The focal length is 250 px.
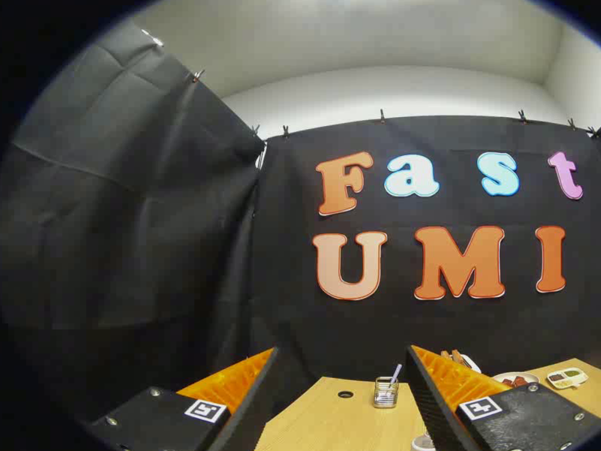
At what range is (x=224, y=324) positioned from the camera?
85.5cm

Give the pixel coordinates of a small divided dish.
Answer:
(566,377)

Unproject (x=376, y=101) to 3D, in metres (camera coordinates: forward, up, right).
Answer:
(1.501, 1.038, 0.488)

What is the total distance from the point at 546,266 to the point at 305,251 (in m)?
1.002

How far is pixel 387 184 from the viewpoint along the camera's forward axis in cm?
97.8

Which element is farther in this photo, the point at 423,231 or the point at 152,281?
the point at 423,231

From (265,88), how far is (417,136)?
192.1cm

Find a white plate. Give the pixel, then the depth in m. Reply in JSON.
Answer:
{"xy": [515, 379], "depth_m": 0.405}

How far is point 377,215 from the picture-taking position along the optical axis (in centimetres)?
94.2

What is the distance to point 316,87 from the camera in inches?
73.03

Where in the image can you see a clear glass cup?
(386, 392)

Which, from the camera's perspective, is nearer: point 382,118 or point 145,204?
point 145,204

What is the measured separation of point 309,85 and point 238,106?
2.533ft

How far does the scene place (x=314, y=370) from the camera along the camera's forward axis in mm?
837

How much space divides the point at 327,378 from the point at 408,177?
3.280 feet

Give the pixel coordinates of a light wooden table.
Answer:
(338, 442)

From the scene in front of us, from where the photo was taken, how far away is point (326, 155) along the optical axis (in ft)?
3.899

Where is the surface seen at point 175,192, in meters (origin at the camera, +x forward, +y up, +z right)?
(0.757, 0.136, -0.430)

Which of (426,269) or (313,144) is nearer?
(426,269)

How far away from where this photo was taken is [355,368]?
2.532 feet

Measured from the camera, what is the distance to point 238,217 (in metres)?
1.084
